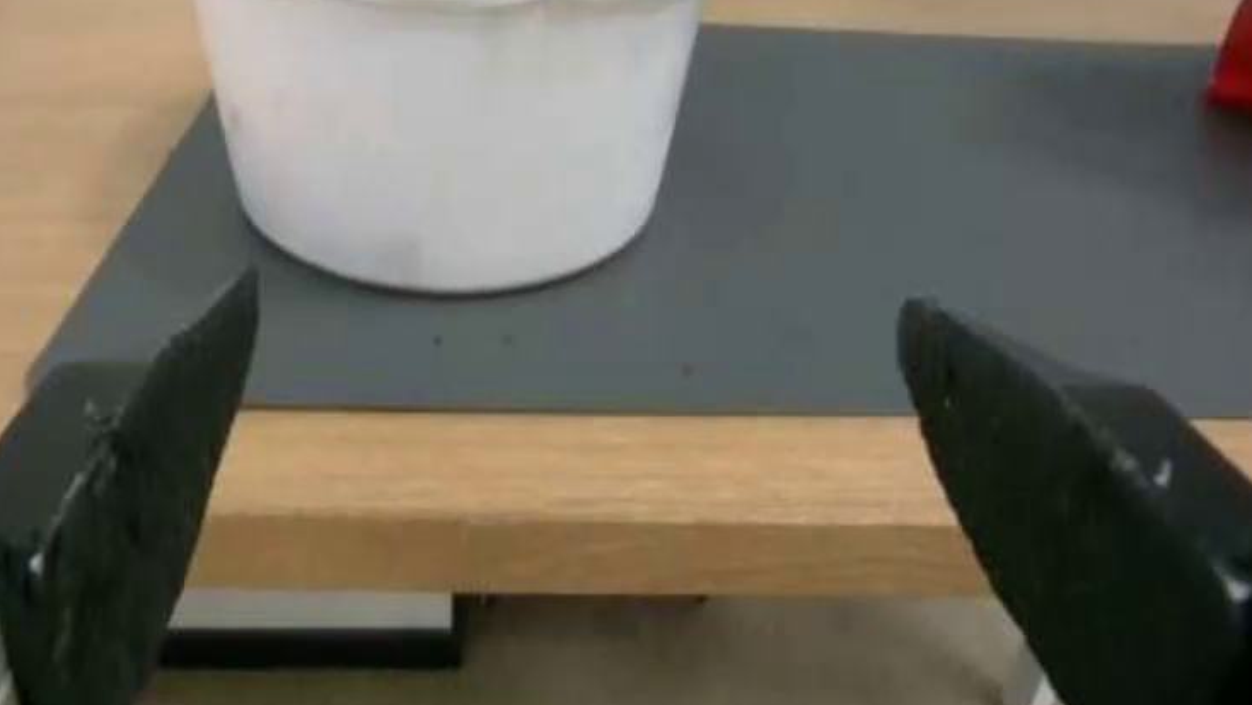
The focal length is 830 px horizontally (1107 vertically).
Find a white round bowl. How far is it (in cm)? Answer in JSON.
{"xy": [446, 45], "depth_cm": 26.5}
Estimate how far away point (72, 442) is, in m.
0.088
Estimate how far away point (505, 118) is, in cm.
28.2
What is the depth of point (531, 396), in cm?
27.7
